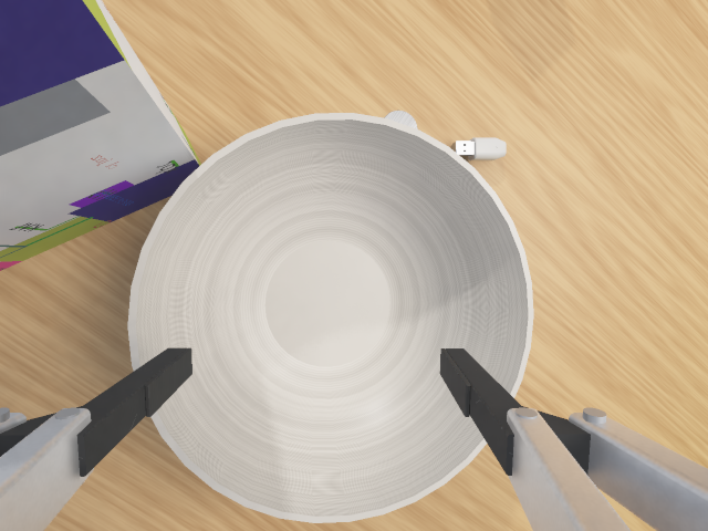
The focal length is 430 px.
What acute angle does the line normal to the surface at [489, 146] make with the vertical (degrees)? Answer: 2 degrees
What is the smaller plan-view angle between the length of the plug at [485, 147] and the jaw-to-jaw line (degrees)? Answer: 3 degrees
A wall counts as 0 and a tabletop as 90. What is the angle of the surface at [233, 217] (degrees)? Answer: 43 degrees
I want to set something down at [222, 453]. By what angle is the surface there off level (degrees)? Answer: 69 degrees
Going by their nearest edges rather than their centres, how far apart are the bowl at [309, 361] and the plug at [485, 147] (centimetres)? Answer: 4.4 centimetres
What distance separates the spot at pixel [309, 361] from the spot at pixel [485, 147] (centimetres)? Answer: 16.6 centimetres
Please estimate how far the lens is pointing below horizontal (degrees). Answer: 78 degrees
